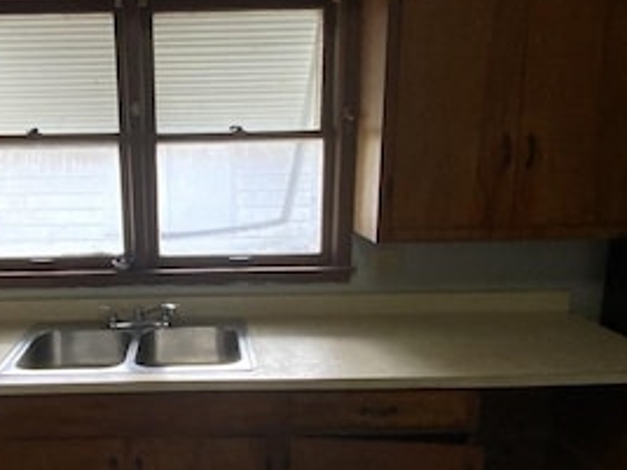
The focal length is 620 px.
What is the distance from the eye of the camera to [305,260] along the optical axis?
2396 millimetres

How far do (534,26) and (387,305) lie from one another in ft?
3.41

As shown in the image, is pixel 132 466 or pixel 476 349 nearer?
pixel 132 466

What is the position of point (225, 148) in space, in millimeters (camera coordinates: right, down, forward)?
(-346, -316, 2301)

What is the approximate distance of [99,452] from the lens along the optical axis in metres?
1.73

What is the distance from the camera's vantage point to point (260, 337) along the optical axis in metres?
2.14

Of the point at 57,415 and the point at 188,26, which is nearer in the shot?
the point at 57,415

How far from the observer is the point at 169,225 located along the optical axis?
7.55ft

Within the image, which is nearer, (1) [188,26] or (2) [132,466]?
(2) [132,466]

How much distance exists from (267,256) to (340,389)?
71 centimetres

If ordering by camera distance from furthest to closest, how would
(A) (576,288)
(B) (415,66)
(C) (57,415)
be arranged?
(A) (576,288)
(B) (415,66)
(C) (57,415)

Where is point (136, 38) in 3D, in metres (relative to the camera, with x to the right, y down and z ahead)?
(-0.64, -0.69, 2.15)

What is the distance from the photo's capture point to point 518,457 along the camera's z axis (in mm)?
2657

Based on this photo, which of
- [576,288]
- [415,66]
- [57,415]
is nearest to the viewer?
[57,415]

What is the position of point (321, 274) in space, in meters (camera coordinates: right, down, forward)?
(0.01, 0.16, 2.37)

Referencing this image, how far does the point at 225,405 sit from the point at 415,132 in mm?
1045

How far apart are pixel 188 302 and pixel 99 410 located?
66 cm

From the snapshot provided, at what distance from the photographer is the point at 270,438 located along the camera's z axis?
1.83 meters

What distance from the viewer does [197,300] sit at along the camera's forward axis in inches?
90.9

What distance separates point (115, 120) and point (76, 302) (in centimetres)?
71

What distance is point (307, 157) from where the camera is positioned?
93.1 inches

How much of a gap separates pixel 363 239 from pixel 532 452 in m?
1.13

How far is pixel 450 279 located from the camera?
98.5 inches
